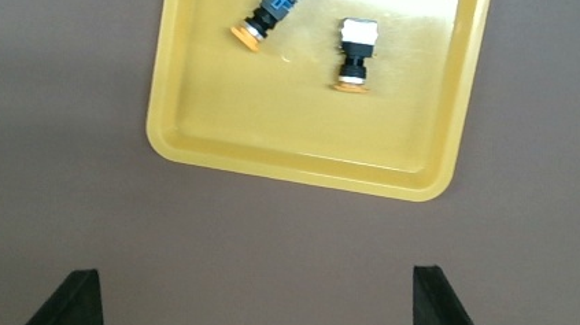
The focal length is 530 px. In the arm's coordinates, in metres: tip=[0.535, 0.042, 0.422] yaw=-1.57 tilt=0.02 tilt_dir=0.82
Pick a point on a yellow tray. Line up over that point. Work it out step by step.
Yellow tray: pixel (303, 166)
Going straight down, the gripper lands at: (286, 99)
Error right in the image ≈ 0.019 m
Error up in the image ≈ -0.072 m
Image right, in the arm's axes = (cos(yaw), sin(yaw)) = (cos(-1.57), sin(-1.57)) = (0.001, -1.000)
Image up, in the arm's axes = (-sin(yaw), cos(yaw)) = (1.000, 0.001)
Move = error right * image right + error up * image up = 0.019 * (0.001, -1.000) + (-0.072) * (1.000, 0.001) = (-0.072, -0.019) m
Goal = tip + move = (0.535, 0.042) + (-0.072, -0.019) = (0.463, 0.023) m
Length of the move = sqrt((-0.072)^2 + (-0.019)^2) = 0.074 m
Lined up before moving (within 0.02 m)? 0.074 >= 0.02, so no
